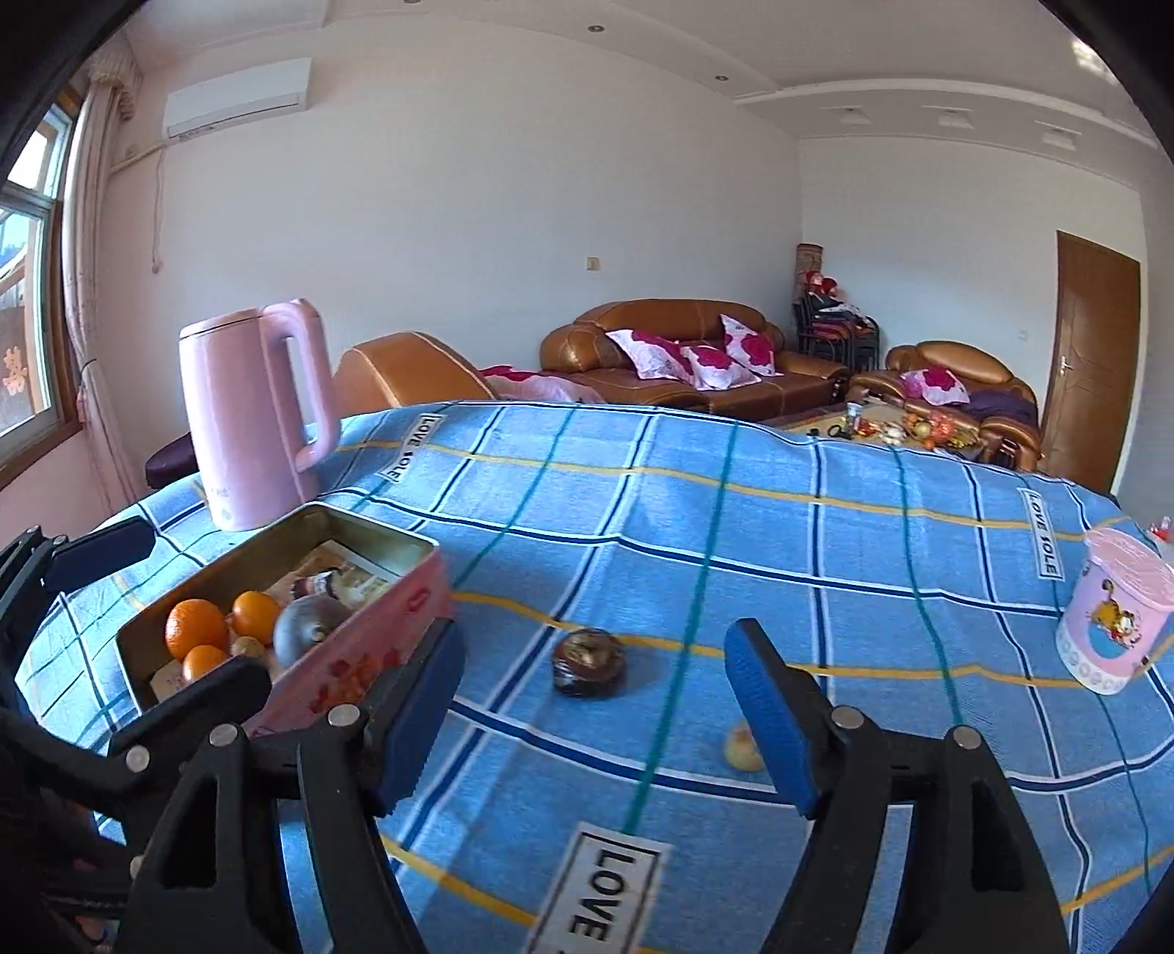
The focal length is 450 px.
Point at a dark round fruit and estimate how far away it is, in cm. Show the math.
Pixel: (589, 663)
Endpoints: (552, 663), (625, 663)
Span in the image = 625 - 552 = 73 px
Physical span ≈ 3.6 cm
Distance = focal length · physical span / span in the image = 450 · 3.6 / 73 = 22.2 cm
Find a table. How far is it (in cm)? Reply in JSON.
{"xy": [844, 514], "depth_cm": 31.2}
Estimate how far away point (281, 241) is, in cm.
151.1
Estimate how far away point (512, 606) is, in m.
0.269
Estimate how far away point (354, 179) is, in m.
1.585
